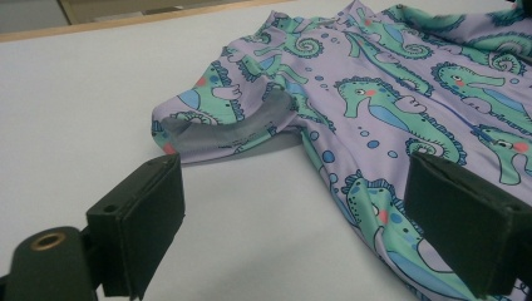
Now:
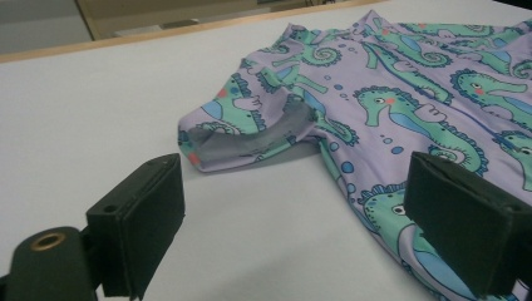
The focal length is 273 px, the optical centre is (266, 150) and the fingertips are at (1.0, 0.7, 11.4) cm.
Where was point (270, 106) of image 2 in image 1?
[249, 95]
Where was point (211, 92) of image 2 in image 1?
[189, 80]
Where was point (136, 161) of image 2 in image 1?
[109, 153]
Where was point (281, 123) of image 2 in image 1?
[262, 113]
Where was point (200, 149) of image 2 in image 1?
[176, 140]
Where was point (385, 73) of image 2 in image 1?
[367, 63]
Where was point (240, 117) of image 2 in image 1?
[218, 106]
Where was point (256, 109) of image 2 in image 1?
[235, 99]
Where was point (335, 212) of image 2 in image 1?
[318, 204]
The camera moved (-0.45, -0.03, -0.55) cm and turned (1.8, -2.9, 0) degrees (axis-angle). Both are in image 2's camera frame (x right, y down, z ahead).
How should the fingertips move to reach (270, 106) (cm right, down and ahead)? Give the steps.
Match in image 1: (249, 95)
Lens distortion: small
Without the rotation = (249, 95) rotated by (-1.8, 2.9, 0) degrees = (263, 104)
Shift in x = 263 - 270 = -7 px, too small to triangulate
Depth by eye ~ 20.1 cm
Right of the camera = (x - centre x) * depth / focal length = (270 - 266) * 20.1 / 273 = 0.3 cm
Down from the camera = (y - centre y) * depth / focal length = (106 - 150) * 20.1 / 273 = -3.2 cm
Offset = (right, down, depth) - fingertips = (0.3, -3.2, 20.1) - (1.0, 0.7, 11.4) = (-0.7, -3.9, 8.7) cm
Between the fingers? no
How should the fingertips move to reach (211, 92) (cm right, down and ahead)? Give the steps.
Match in image 1: (189, 80)
Lens distortion: small
Without the rotation = (189, 80) rotated by (-1.8, 2.9, 0) degrees = (204, 90)
Shift in x = 204 - 211 = -7 px, too small to triangulate
Depth by eye ~ 26.5 cm
Right of the camera = (x - centre x) * depth / focal length = (211 - 266) * 26.5 / 273 = -5.3 cm
Down from the camera = (y - centre y) * depth / focal length = (92 - 150) * 26.5 / 273 = -5.6 cm
Offset = (right, down, depth) - fingertips = (-5.3, -5.6, 26.5) - (1.0, 0.7, 11.4) = (-6.3, -6.3, 15.1) cm
Between the fingers? no
